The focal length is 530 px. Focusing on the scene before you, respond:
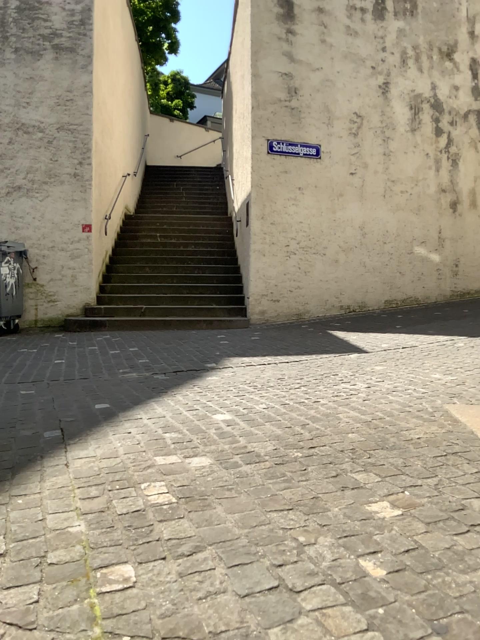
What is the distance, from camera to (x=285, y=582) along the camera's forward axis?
1.30 metres

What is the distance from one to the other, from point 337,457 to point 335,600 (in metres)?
0.94

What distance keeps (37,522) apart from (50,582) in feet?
1.09

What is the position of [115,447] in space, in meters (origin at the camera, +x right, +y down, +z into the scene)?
(-0.54, 0.55, 2.27)

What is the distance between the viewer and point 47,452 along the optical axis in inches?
86.4

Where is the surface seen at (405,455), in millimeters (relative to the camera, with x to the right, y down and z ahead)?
(675, 563, 2184)

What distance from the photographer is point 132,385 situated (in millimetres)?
3818

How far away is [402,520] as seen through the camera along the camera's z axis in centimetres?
163

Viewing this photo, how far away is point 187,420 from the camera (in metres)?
2.73

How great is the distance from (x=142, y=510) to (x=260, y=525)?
0.38 metres

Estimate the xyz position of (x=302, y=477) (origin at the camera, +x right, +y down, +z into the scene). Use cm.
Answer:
(23, 59, 195)

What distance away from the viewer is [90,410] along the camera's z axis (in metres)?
3.00

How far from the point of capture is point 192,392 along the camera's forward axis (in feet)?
11.4

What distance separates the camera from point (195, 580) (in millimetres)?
1311

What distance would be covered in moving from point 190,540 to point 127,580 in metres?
0.23

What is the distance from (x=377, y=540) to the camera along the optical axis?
1.50 meters
